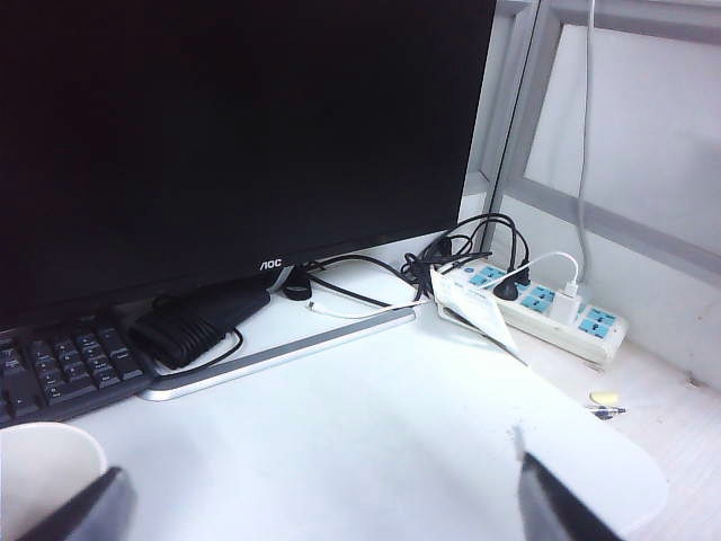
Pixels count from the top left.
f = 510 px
- Does the end effector need a leftward or rightward shift to align with the black keyboard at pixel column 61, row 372?
a) right
b) left
- b
- Distance the end effector must still advance to draw level with the black keyboard?
a) 284 millimetres
b) 137 millimetres
- a
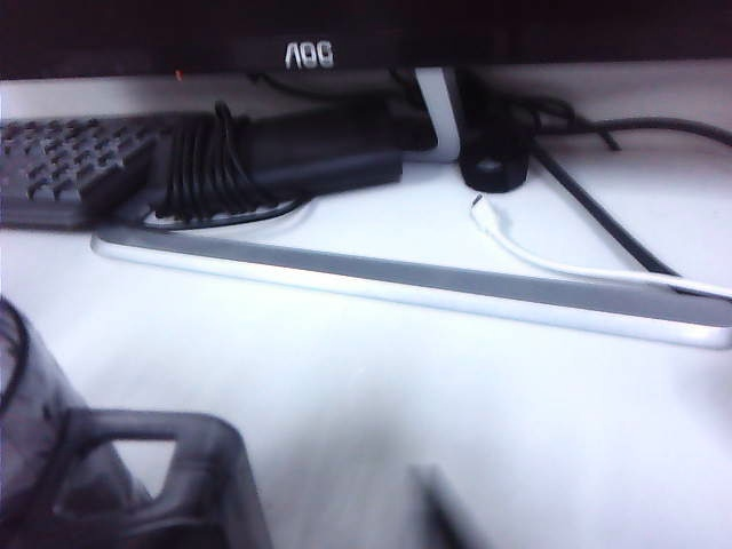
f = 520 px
- Does the end effector need a leftward or rightward shift to align with the keyboard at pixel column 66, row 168?
a) left
b) right
- a
- Distance the end effector must still advance to draw level with the keyboard?
a) 131 millimetres
b) 244 millimetres
- b
